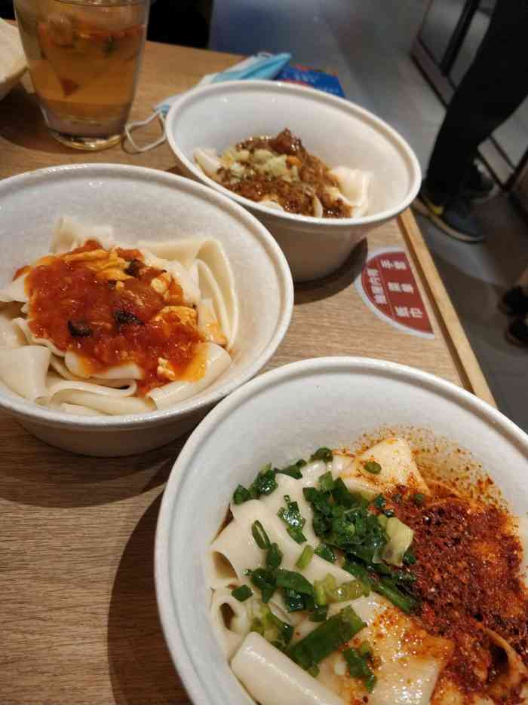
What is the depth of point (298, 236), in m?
0.361
